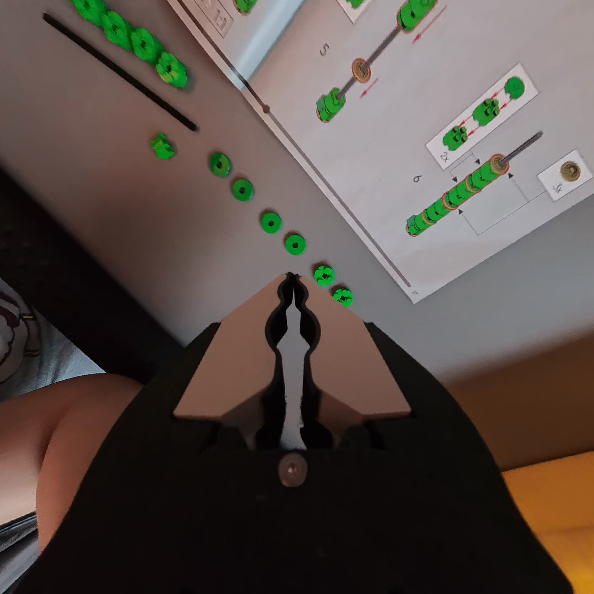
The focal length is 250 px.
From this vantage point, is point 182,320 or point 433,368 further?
point 182,320

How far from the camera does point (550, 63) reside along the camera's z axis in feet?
0.434

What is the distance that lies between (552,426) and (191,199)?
349mm

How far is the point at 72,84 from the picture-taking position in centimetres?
19.1

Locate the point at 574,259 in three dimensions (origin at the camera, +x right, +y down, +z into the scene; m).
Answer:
(0.180, -0.024, 0.161)

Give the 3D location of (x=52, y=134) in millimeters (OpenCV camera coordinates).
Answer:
(-205, -136, 209)

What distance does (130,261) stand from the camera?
23.8cm

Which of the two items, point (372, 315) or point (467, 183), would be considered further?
point (372, 315)

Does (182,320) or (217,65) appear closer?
(217,65)

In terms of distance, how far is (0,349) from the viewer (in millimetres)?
255

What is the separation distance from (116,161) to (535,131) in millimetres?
294

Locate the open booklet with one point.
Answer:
[402, 144]

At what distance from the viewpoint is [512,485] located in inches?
8.43

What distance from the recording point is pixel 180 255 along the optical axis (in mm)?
225

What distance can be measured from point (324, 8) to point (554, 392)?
307 mm

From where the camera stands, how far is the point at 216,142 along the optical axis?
18.4 cm

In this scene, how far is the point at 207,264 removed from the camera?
0.222m

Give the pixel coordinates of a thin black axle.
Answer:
(122, 75)

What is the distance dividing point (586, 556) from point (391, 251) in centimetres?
23.1

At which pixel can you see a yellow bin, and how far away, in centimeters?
[562,520], 17.8 centimeters
